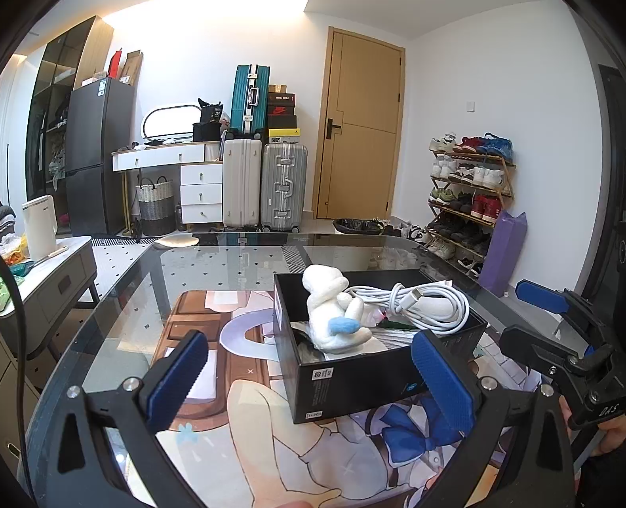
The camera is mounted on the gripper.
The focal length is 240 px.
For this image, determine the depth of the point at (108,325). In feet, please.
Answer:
0.7
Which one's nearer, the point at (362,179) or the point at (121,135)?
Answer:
point at (121,135)
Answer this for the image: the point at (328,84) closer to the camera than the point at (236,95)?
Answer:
no
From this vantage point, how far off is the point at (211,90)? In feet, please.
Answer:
5.7
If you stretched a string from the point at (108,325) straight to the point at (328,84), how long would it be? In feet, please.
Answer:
8.3
